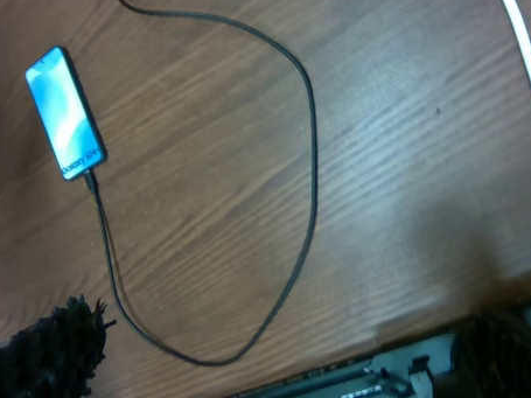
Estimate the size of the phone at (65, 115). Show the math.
Real size ≈ 15.6 cm
Endpoints: (43, 57), (86, 169)
Apparent size = √((86 − 43)² + (169 − 57)²) = 120 px
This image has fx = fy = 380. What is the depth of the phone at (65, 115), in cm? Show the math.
Distance = focal length × real size ÷ apparent size = 380 × 15.6 ÷ 120 = 49.4 cm
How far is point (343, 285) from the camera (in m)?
0.374
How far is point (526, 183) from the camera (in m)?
0.314
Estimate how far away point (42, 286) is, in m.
0.523
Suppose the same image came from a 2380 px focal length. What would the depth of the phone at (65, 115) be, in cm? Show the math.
Distance = focal length × real size ÷ apparent size = 2380 × 15.6 ÷ 120 = 309.4 cm
